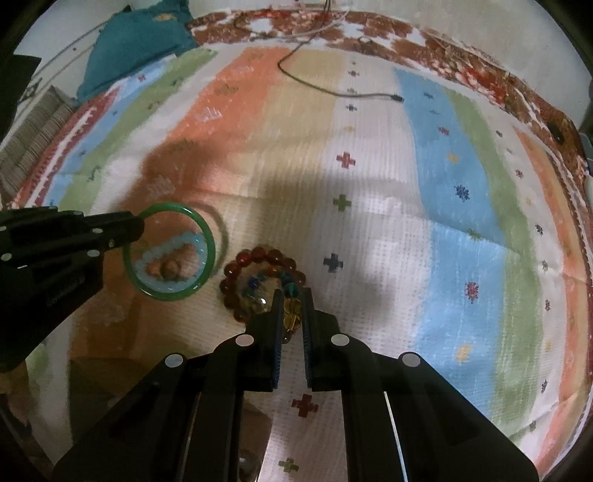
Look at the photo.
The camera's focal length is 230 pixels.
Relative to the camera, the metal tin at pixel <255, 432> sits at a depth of 5.0 inches.
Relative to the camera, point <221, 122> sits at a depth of 9.9 inches.
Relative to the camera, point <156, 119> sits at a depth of 10.3 inches.
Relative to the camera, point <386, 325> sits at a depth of 6.2 inches.
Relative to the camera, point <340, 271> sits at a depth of 7.0 inches.
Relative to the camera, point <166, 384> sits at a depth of 2.0 inches.
